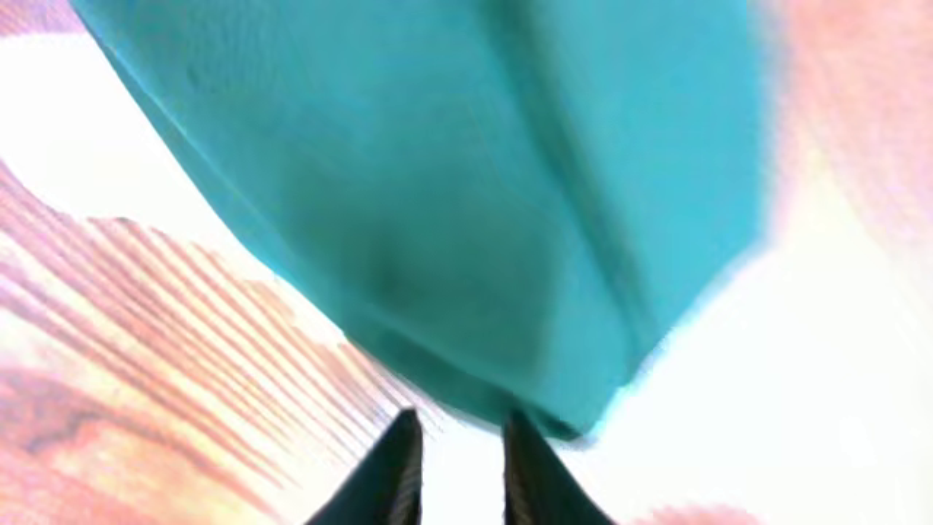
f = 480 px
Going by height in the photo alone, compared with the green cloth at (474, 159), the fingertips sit lower.
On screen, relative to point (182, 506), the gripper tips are higher.
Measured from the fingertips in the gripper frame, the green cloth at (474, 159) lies 0 in right, 1 in up and 6 in forward.
